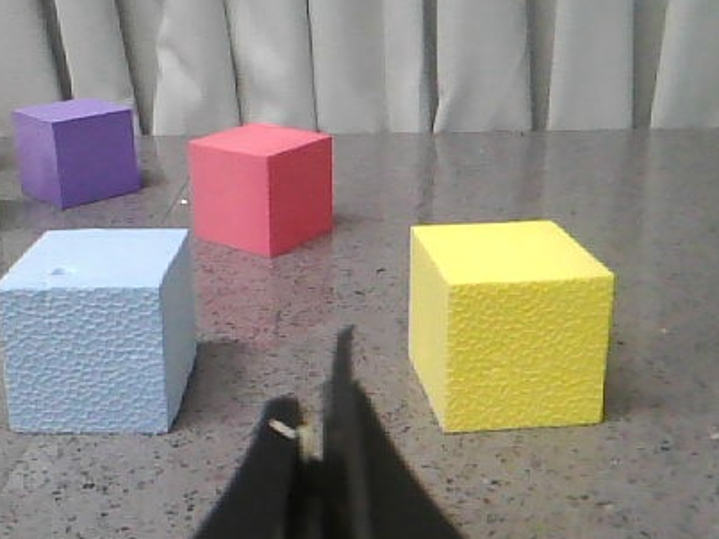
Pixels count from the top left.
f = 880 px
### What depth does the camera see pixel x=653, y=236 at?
52.7 cm

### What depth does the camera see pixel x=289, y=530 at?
8.4 cm

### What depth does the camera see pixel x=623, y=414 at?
34.3 cm

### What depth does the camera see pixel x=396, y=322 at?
41.7 cm

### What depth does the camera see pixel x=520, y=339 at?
31.8 cm

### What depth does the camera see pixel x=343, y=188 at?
61.7 cm

